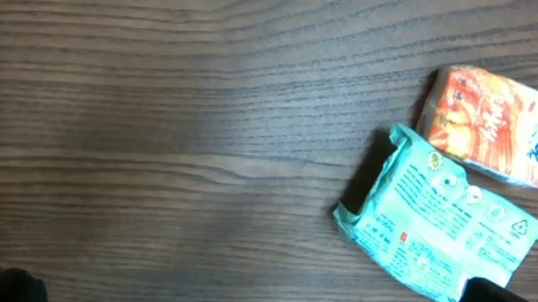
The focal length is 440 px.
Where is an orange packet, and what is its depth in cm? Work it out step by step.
Location: (495, 122)
Opposite edges: (476, 169), (511, 81)
Size in the image = √((511 − 476)² + (169 − 81)²) = 95 px
Actual size ≈ 5.5 cm
Distance from the camera = focal length × actual size / size in the image = 440 × 5.5 / 95 = 25.5 cm
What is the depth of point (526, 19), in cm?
27.6
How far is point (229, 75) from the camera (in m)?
0.268
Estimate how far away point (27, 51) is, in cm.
26.2
